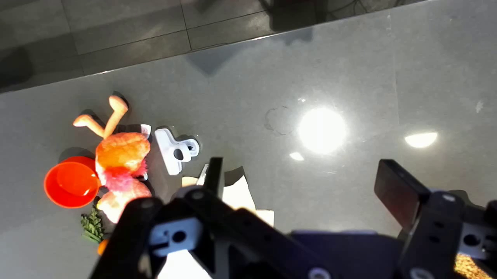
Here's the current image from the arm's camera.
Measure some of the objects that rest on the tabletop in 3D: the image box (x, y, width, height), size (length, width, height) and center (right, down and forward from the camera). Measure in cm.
1. white plastic clip: [155, 128, 45, 47], [8.5, 6.8, 4.5], [-12.5, 1.8, 50.5] cm

